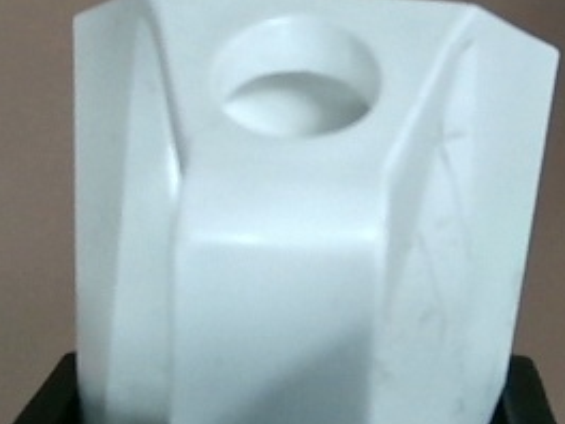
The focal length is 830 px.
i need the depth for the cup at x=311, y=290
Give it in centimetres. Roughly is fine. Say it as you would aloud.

ten centimetres

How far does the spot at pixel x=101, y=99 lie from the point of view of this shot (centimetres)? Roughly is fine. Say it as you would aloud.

twelve centimetres

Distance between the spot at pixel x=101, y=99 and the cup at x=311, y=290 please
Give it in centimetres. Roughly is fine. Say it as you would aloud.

four centimetres

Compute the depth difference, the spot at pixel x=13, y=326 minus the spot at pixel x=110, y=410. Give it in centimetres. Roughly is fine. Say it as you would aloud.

thirty-eight centimetres

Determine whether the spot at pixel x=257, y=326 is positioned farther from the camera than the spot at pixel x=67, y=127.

no

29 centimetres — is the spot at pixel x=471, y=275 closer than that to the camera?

yes

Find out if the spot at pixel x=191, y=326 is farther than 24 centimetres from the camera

no

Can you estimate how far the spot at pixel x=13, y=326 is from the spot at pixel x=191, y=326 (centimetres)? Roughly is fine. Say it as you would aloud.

forty-two centimetres

